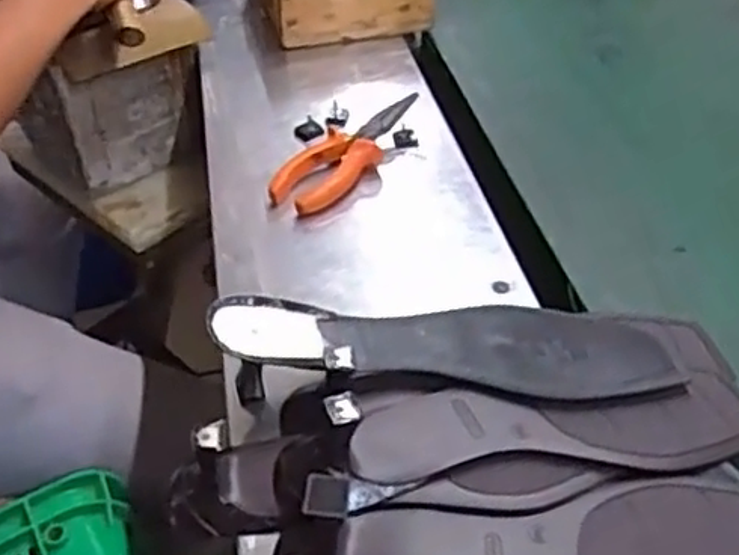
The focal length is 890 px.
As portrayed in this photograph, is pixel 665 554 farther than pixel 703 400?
No

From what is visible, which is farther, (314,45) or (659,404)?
(314,45)

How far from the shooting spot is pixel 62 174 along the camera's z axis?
33.52 inches

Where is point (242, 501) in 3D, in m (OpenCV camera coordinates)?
(-0.064, 0.112, 0.452)

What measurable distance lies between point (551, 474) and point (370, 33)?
51.2 centimetres

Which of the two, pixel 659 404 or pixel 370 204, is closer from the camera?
pixel 659 404

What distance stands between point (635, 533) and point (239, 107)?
481mm

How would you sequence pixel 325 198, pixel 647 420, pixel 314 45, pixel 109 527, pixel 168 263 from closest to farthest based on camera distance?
pixel 647 420
pixel 325 198
pixel 109 527
pixel 314 45
pixel 168 263

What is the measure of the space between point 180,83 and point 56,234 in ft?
1.162

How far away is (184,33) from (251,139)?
0.160 meters

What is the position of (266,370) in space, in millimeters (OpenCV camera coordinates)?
(-58, 52, 503)

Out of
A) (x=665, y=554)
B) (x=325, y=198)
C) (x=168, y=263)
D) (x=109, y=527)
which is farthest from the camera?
(x=168, y=263)

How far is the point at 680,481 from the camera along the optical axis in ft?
1.515

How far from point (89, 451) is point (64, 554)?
91mm

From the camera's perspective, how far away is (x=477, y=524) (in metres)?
0.435

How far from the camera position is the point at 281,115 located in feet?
2.420

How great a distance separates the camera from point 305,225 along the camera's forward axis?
63.6cm

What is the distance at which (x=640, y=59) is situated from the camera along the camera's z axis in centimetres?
82.8

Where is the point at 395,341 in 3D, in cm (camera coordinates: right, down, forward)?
(1.4, 3.6, 51.0)

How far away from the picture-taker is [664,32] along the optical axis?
87.1 centimetres

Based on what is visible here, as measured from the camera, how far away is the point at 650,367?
515 mm

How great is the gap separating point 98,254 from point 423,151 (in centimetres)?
59.7

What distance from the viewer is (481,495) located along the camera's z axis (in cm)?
44.9
